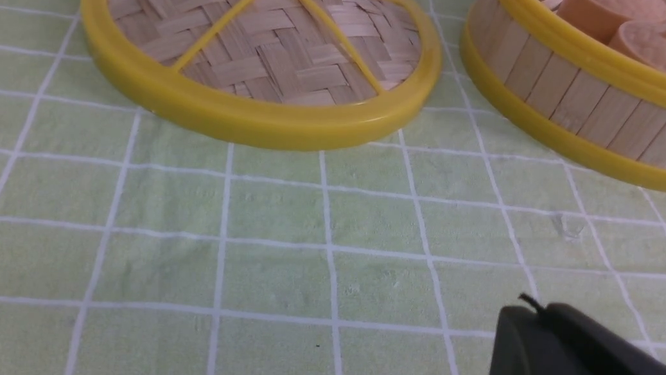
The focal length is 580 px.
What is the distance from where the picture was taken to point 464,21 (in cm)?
44.1

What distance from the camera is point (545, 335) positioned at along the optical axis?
10.2 cm

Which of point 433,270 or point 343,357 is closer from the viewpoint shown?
point 343,357

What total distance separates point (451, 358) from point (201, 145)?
15.0 cm

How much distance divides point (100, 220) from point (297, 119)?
0.345 ft

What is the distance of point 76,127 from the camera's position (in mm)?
269

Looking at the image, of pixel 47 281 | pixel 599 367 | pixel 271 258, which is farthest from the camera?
pixel 271 258

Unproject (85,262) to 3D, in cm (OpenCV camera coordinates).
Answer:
(-9.6, 2.9, 22.0)

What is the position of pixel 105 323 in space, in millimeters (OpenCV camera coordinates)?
(-82, 49, 204)

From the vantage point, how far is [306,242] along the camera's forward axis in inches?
10.02

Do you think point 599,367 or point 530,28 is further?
point 530,28

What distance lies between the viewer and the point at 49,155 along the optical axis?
0.831 feet

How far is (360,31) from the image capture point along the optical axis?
0.341m

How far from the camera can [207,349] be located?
0.207 m

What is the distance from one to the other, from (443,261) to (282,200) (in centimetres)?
7.9

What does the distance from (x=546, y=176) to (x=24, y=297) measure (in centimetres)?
26.7

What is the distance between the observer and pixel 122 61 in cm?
28.4

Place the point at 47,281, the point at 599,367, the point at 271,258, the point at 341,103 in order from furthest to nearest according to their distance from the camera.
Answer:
the point at 341,103, the point at 271,258, the point at 47,281, the point at 599,367

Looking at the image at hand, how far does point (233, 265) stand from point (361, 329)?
5.8 cm

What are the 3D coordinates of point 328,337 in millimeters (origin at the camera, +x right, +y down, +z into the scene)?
(-2, 58, 223)

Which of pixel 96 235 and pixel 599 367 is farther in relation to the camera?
pixel 96 235

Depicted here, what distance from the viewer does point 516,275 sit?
0.272 m

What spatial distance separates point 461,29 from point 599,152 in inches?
5.65
